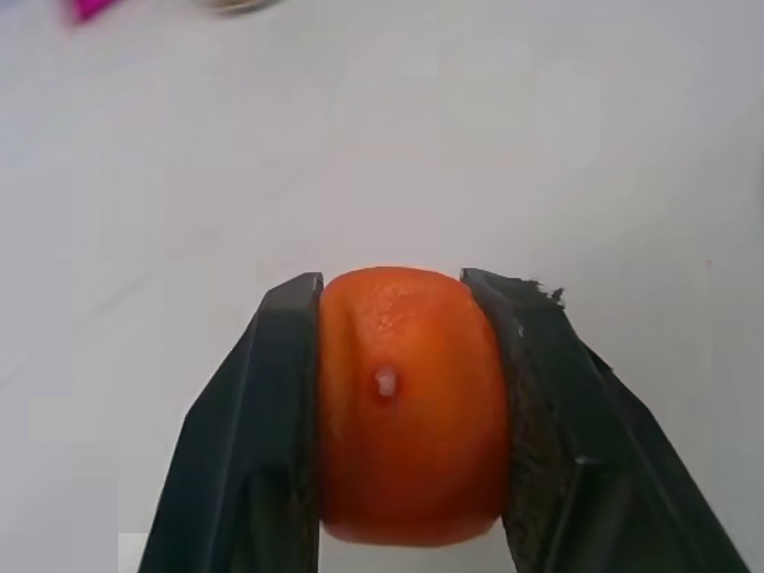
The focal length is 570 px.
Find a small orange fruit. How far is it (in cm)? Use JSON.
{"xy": [414, 442], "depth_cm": 7.0}
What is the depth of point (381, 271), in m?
0.090
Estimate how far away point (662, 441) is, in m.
0.063
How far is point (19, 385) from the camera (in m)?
0.220
